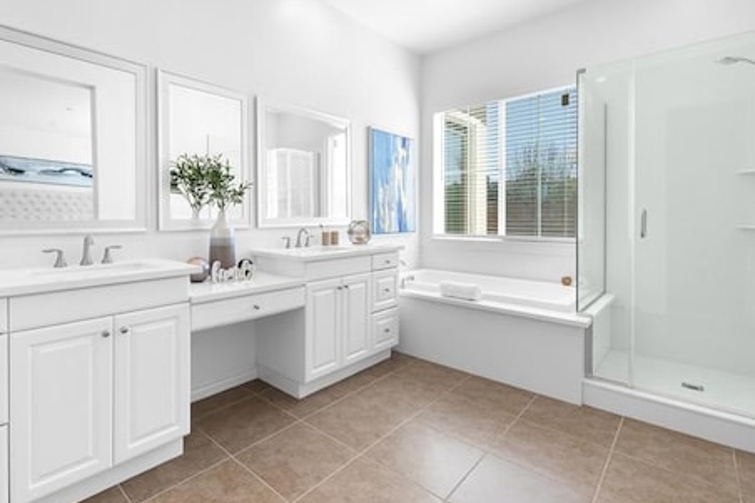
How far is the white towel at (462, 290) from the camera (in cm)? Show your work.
Edge pixels: (439, 288), (480, 293)
Real size ≈ 31.0 cm
Size in pixels = √((480 − 439)² + (293 − 288)²) = 41 px
Focal length ≈ 390 px
Distance from the camera = focal length × real size ÷ size in pixels = 390 × 31.0 ÷ 41 = 294.9 cm
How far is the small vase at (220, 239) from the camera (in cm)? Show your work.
Edge pixels: (222, 208), (222, 269)
Real size ≈ 35.4 cm
Size in pixels = 269 − 208 = 61 px
Distance from the camera = focal length × real size ÷ size in pixels = 390 × 35.4 ÷ 61 = 226.3 cm
